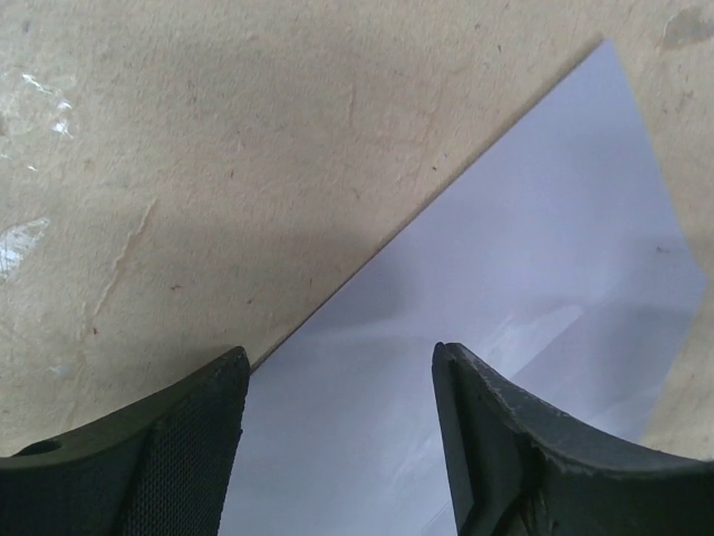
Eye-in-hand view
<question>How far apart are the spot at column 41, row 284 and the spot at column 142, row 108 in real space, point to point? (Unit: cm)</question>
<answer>5.2 centimetres</answer>
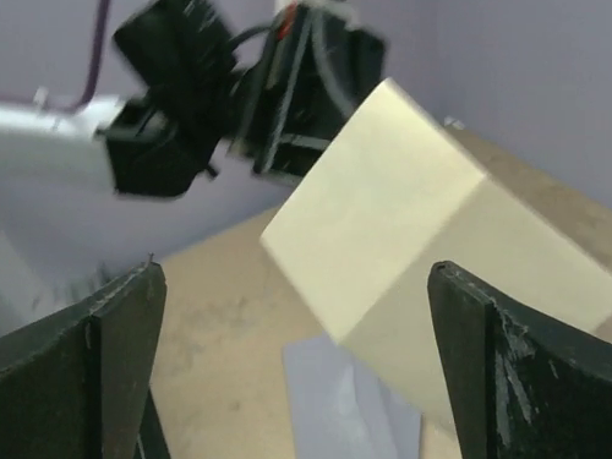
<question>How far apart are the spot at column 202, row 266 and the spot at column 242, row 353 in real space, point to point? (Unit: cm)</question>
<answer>21.3 centimetres</answer>
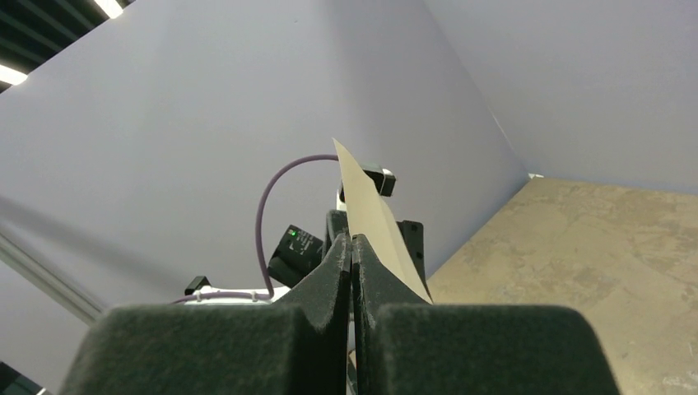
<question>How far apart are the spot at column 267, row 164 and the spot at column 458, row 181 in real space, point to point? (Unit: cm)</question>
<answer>51.1 centimetres</answer>
